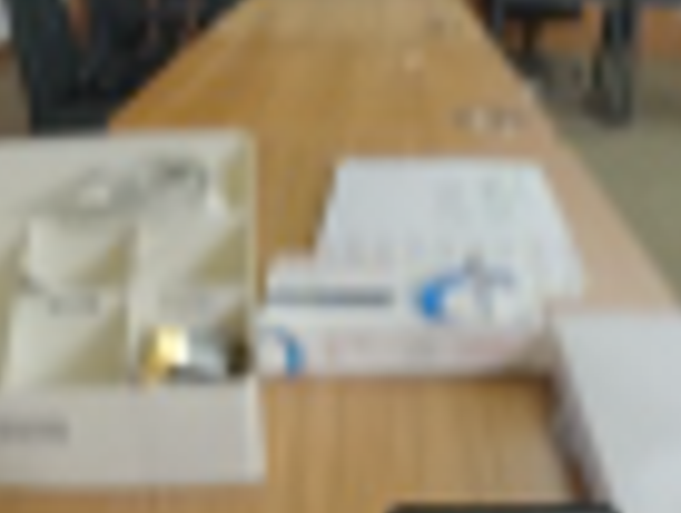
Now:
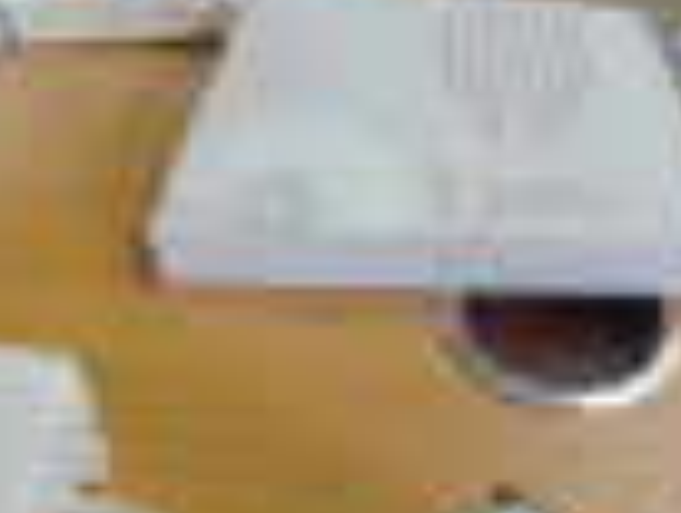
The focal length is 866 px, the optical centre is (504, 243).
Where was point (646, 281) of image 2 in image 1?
out of view
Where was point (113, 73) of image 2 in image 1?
[431, 408]
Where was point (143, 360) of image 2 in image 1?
out of view
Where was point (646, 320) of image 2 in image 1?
out of view
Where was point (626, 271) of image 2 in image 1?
out of view
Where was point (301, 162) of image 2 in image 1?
out of view
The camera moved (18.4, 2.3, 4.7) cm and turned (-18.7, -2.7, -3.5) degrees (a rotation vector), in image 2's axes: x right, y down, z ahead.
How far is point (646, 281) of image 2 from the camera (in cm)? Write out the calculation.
In image 1: out of view, so can't triangulate
Estimated depth: about 31.0 cm
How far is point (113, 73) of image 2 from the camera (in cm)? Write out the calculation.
In image 1: (431, 408)
Lens distortion: too large to triangulate
Estimated depth: about 40.6 cm
